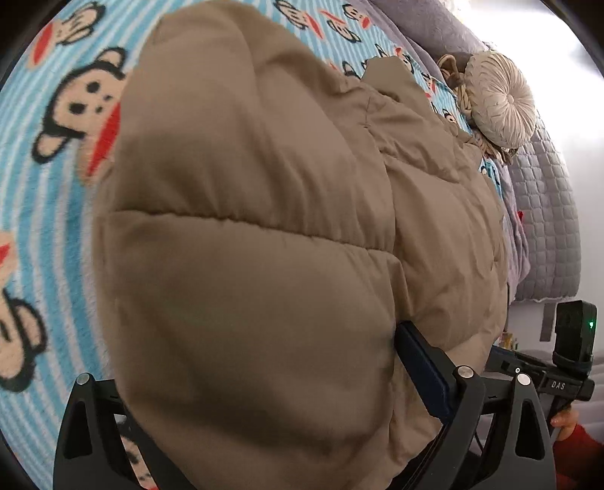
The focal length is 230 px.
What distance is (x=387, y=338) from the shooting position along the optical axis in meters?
0.09

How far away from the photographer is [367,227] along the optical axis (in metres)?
0.09

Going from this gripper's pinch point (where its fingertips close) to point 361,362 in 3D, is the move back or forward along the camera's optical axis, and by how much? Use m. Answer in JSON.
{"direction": "back", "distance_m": 0.050}

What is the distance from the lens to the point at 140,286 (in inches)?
1.83

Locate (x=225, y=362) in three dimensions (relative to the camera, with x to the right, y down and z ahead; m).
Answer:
(-0.020, 0.027, 0.053)

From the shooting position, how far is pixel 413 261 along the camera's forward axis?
0.10m

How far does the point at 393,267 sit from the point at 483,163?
30.61 inches

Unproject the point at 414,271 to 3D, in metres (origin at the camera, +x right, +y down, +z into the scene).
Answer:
(0.051, 0.006, 0.098)

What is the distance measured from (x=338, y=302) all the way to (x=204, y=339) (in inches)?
1.63

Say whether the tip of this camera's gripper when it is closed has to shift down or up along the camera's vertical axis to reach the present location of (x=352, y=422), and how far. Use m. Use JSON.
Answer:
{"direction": "down", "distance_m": 0.032}

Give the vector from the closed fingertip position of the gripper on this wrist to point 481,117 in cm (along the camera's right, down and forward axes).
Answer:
(56.8, -48.3, 34.7)

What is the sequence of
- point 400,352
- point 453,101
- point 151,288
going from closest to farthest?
point 151,288 → point 400,352 → point 453,101

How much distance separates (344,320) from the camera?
7.3 centimetres

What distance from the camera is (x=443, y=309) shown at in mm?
103

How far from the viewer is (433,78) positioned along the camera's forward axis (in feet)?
1.33

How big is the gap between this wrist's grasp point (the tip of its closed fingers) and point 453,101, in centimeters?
70.2

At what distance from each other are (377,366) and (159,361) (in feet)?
0.27

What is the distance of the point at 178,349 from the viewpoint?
1.91 inches

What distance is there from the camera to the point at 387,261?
9.0cm

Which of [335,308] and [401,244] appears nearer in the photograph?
[335,308]

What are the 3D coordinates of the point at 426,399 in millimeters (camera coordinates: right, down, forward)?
(47, 54, 68)

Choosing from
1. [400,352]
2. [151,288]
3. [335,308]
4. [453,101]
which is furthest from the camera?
[453,101]

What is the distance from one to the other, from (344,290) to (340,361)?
0.99 inches

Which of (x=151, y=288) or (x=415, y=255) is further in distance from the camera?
(x=415, y=255)

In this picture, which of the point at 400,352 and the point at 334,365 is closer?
the point at 334,365

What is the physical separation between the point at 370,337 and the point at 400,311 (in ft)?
0.08
